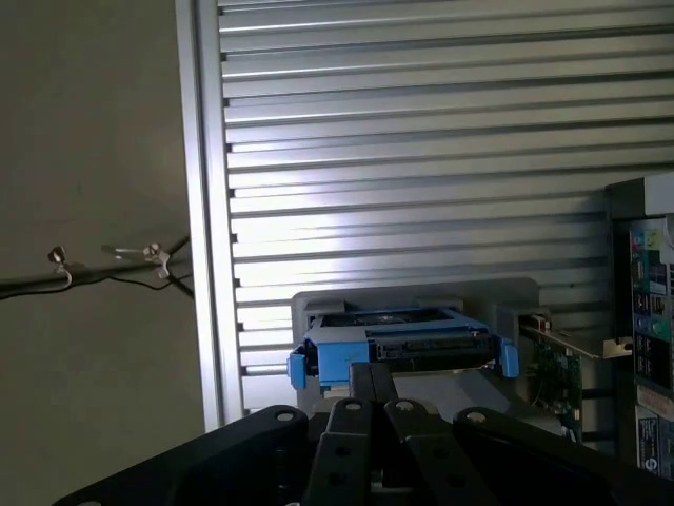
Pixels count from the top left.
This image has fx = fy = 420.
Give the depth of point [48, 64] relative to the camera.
Roughly 123.8 cm from the viewpoint.
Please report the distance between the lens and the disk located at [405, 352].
The depth is 21.5 cm.
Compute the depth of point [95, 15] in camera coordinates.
Depth: 122.0 cm.
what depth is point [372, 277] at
It's roughly 37.2 cm from the lens.
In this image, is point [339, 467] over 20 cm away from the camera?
nope
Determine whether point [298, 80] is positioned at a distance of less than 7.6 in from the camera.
nope
